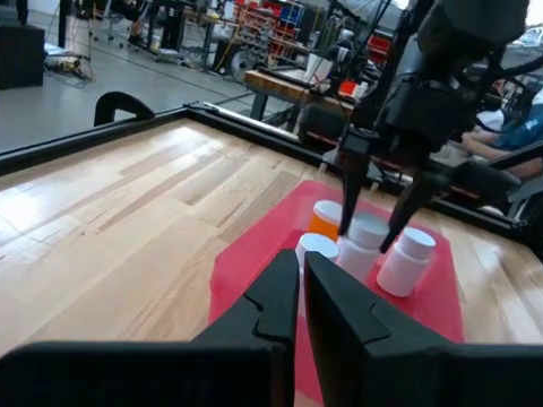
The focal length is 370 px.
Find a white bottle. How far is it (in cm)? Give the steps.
Location: (407, 261)
Endpoints: (389, 293), (423, 232)
Apparent size = √((423 - 389)² + (293 - 232)²) = 70 px
Physical size ≈ 7.7 cm
Depth = focal length × physical size / apparent size = 370 × 7.7 / 70 = 40.7 cm
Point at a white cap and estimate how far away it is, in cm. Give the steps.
Location: (370, 227)
Endpoints: (351, 221), (384, 238)
Apparent size = √((384 - 351)² + (238 - 221)²) = 37 px
Physical size ≈ 3.3 cm
Depth = focal length × physical size / apparent size = 370 × 3.3 / 37 = 33.0 cm
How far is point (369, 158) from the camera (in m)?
0.32
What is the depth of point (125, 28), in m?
4.50
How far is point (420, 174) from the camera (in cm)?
32.1
